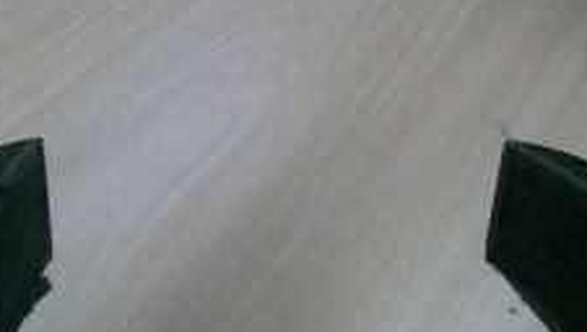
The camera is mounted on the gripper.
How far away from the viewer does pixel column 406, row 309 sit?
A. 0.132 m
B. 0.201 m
B
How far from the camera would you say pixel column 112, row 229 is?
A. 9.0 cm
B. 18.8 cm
B
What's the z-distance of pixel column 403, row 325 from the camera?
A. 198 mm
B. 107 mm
A
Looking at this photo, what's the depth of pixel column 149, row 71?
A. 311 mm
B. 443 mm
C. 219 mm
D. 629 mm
C
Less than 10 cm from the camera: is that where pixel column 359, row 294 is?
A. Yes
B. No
B
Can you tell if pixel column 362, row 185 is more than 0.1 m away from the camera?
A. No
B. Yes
B
